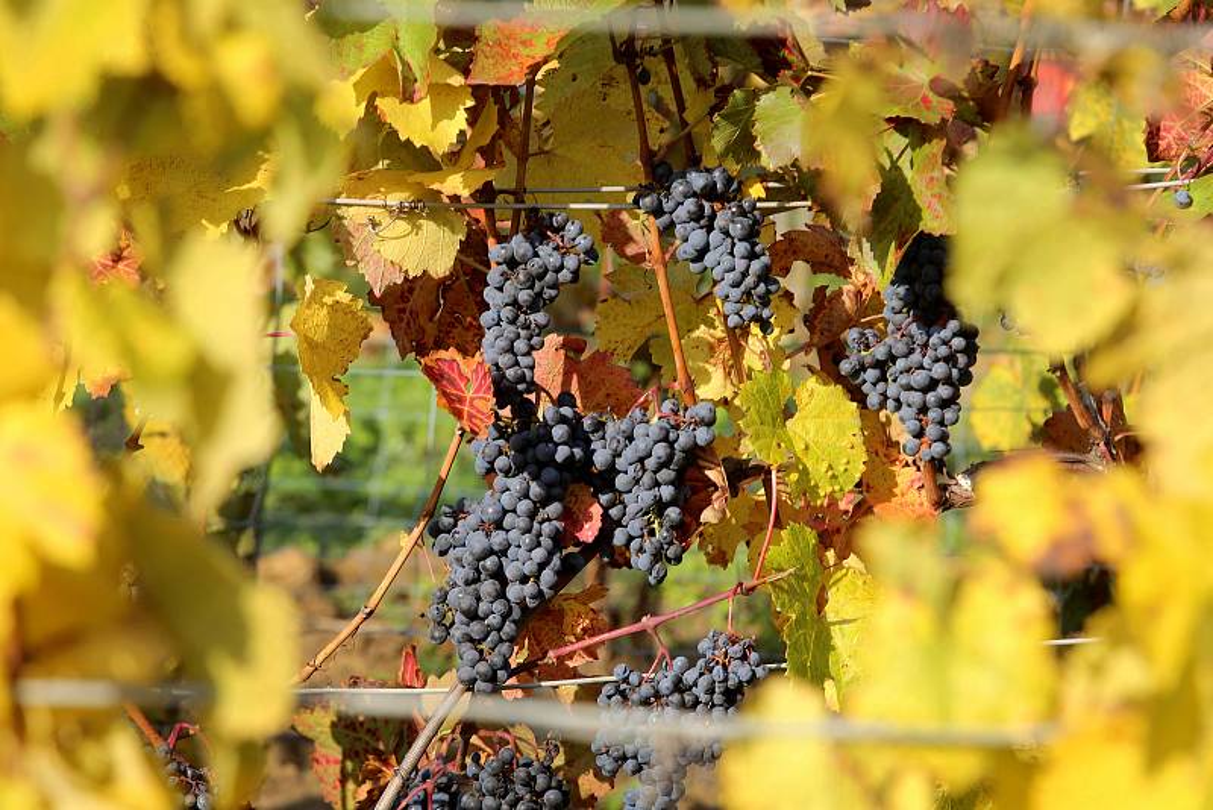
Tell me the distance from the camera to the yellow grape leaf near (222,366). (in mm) 649 millimeters, roughly.
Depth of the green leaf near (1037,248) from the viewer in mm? I'd estimate 682 millimeters.
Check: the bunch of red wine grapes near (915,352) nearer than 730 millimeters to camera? No.
